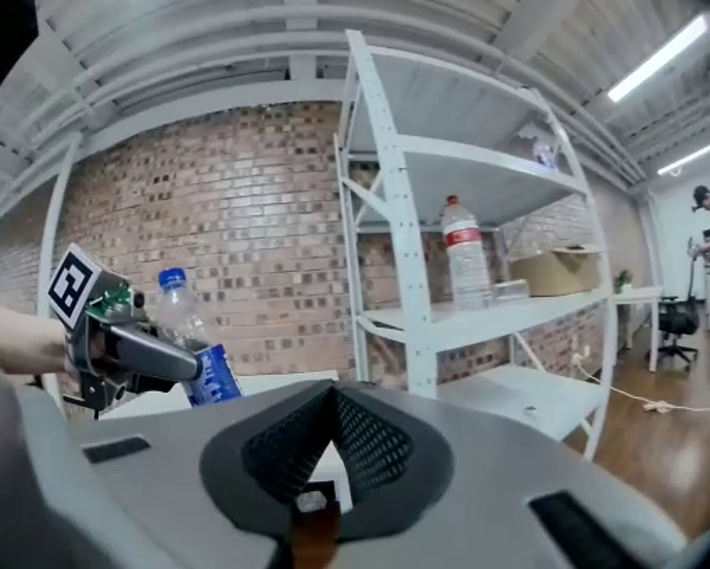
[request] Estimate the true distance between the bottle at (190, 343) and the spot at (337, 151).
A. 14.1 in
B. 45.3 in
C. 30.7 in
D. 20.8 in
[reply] B. 45.3 in
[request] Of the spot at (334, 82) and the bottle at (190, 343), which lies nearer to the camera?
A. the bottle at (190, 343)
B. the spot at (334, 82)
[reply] A. the bottle at (190, 343)
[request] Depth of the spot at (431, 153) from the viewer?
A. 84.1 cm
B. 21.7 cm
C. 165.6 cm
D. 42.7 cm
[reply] D. 42.7 cm
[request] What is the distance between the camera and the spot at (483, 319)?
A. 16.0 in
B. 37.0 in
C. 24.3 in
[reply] A. 16.0 in
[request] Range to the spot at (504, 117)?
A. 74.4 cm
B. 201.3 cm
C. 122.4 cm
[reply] A. 74.4 cm
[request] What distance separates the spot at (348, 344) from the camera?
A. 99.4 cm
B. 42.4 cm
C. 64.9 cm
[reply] A. 99.4 cm
